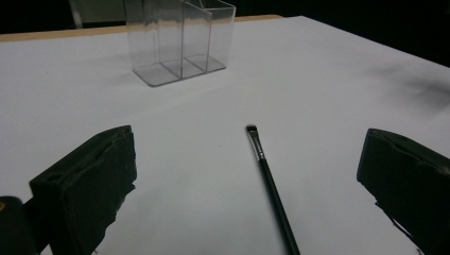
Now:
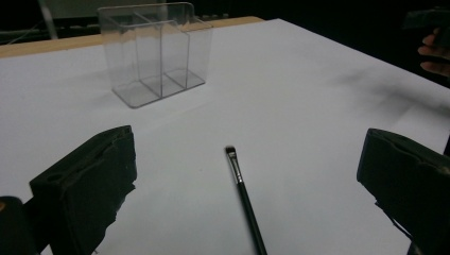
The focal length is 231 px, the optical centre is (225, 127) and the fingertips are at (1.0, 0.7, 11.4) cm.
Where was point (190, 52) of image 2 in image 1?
[211, 40]
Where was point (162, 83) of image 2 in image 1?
[183, 66]
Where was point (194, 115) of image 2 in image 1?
[214, 96]
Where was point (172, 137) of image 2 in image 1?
[190, 115]
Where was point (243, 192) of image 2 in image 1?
[266, 170]
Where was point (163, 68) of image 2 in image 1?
[184, 53]
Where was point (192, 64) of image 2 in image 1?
[213, 51]
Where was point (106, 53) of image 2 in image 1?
[129, 38]
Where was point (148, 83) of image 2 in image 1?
[168, 65]
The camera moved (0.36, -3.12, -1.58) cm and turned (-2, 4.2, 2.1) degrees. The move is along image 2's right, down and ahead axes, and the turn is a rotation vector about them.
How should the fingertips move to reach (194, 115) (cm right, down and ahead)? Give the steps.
In image 1: (214, 96)
Lens distortion: small
Without the rotation = (214, 96) rotated by (2, -4.2, -2.1) degrees = (196, 88)
Shift in y = 88 - 115 = -27 px
Pixels from centre = 88 - 127 = -39 px
Depth = (focal length * move down - pixels from centre * move ahead) / shift = (231 * (-3.12) - (-39) * (-1.58)) / (-27) = (-720.72 - 61.62) / (-27) = -782.34 / (-27) = 29.0 cm
Right of the camera = (x - centre x) * depth / focal length = (194 - 225) * 29.0 / 231 = -3.9 cm
Down from the camera = (y - centre y) * depth / focal length = (115 - 127) * 29.0 / 231 = -1.5 cm
From the fingertips = (right, down, depth) - fingertips = (-3.9, -1.5, 29.0) - (1.0, 0.7, 11.4) = (-4.9, -2.2, 17.6) cm
Is that point where the fingertips would close? no
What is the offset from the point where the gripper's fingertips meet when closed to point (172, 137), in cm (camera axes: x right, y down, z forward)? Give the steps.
In image 1: (190, 115)
Lens distortion: small
Without the rotation = (190, 115) rotated by (2, -4.2, -2.1) degrees = (172, 108)
Shift in y = 108 - 137 = -29 px
Pixels from centre = 108 - 127 = -19 px
Depth = (focal length * move down - pixels from centre * move ahead) / shift = (231 * (-3.12) - (-19) * (-1.58)) / (-29) = (-720.72 - 30.02) / (-29) = -750.74 / (-29) = 25.9 cm
Right of the camera = (x - centre x) * depth / focal length = (172 - 225) * 25.9 / 231 = -5.9 cm
Down from the camera = (y - centre y) * depth / focal length = (137 - 127) * 25.9 / 231 = 1.1 cm
From the fingertips = (right, down, depth) - fingertips = (-5.9, 1.1, 25.9) - (1.0, 0.7, 11.4) = (-6.9, 0.4, 14.5) cm
Is that point where the fingertips would close? no
